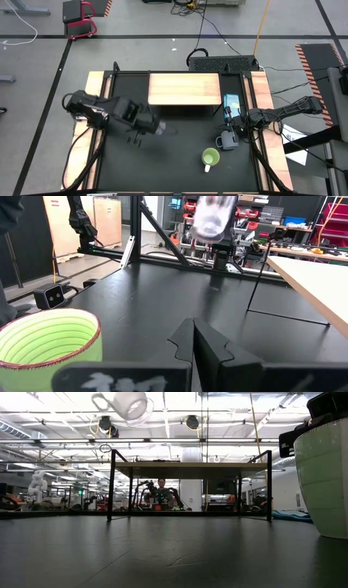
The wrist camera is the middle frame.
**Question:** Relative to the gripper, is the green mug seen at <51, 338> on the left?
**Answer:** yes

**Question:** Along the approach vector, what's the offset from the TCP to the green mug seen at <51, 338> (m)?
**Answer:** 0.073

